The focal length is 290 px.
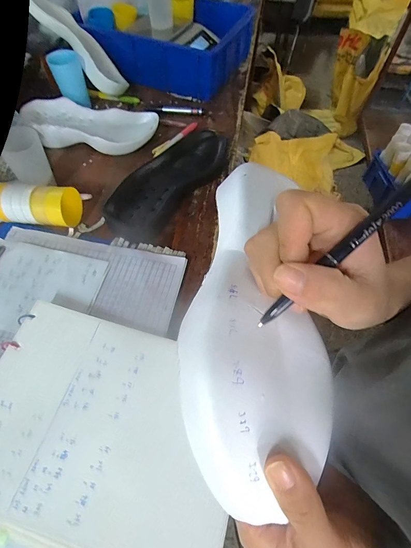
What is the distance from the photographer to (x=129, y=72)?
0.673 m

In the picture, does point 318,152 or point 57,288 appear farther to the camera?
point 318,152

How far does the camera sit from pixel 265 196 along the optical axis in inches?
9.28

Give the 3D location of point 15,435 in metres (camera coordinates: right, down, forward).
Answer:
(-0.200, 0.170, 0.305)

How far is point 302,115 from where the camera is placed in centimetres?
117.7

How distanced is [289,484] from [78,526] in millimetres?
237

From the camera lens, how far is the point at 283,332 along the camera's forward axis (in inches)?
7.41

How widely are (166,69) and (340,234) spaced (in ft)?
2.195

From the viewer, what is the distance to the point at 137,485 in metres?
0.290

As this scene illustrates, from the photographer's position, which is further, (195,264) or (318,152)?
(318,152)

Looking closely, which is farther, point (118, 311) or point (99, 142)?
point (99, 142)

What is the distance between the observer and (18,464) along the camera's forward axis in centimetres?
29.3

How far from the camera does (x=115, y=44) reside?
2.140 feet

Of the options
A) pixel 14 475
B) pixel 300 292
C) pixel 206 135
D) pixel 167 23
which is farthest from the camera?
pixel 167 23

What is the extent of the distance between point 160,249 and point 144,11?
68.6cm

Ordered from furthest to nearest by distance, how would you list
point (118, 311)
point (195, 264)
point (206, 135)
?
point (206, 135) → point (195, 264) → point (118, 311)

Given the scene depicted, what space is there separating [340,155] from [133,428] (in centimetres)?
200.5

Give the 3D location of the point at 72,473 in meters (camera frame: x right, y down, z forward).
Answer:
(-0.134, 0.200, 0.291)

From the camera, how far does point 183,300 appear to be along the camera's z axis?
16.43 inches

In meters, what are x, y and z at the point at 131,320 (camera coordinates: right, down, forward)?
(-0.102, 0.063, 0.397)

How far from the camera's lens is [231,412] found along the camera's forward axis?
0.156 metres

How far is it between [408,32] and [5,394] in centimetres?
215.0

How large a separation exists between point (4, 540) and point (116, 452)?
0.117m
